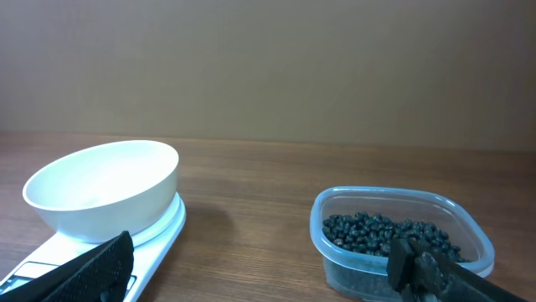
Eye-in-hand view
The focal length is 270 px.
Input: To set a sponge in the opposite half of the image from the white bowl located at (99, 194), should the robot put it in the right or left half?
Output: right
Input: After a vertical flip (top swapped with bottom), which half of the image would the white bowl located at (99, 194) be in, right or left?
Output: left
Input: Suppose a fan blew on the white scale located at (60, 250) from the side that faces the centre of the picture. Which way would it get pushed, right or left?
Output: left
